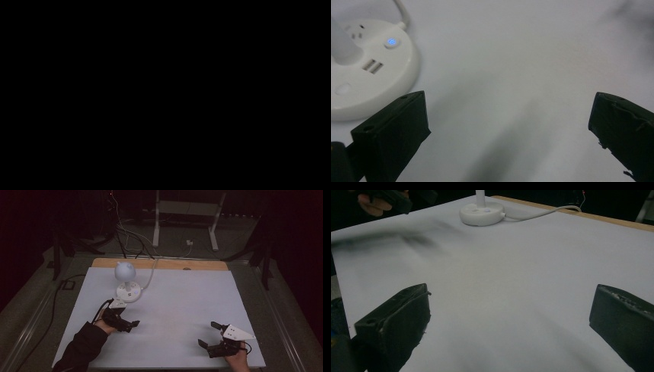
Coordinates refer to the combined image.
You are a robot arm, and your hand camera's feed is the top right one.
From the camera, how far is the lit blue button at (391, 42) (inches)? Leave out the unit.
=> 7.0
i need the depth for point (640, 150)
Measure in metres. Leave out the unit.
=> 0.062
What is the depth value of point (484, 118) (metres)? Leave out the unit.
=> 0.175
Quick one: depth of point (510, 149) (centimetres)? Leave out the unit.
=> 16.2
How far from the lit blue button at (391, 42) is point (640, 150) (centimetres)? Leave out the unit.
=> 21.6
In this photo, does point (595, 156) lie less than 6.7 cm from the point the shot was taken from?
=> no
